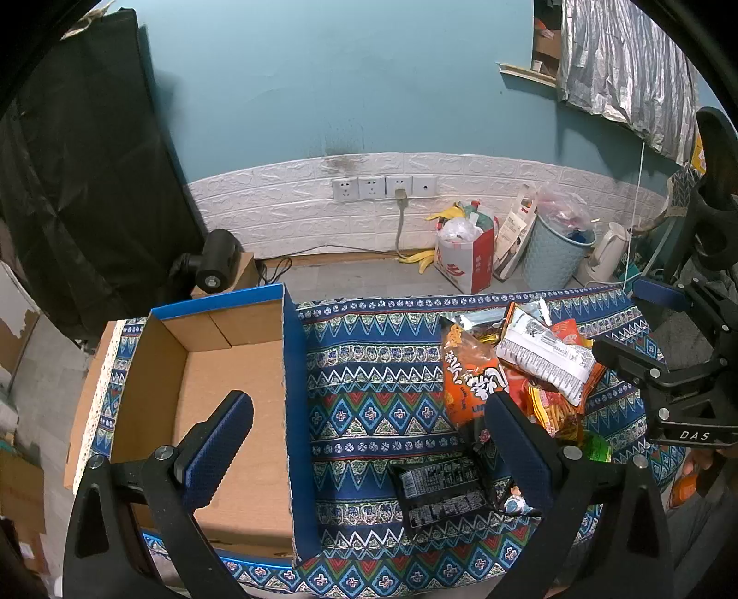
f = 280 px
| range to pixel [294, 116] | 648 millimetres |
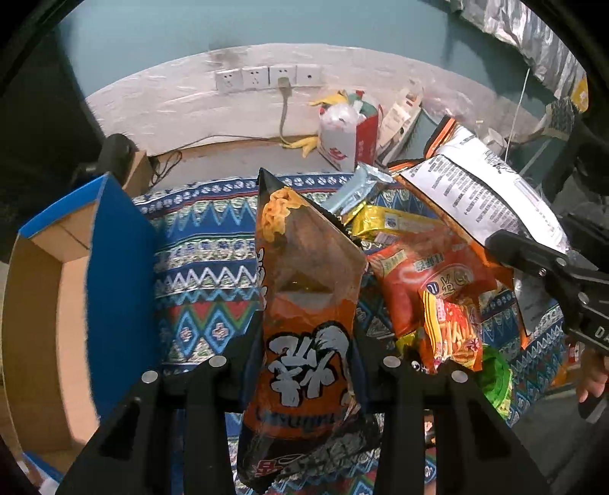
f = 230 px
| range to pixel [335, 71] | 574 millimetres |
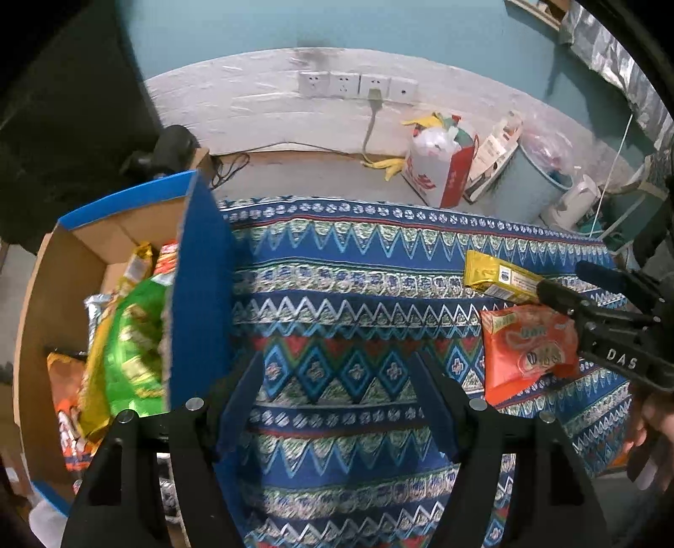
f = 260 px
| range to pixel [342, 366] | 215 millimetres |
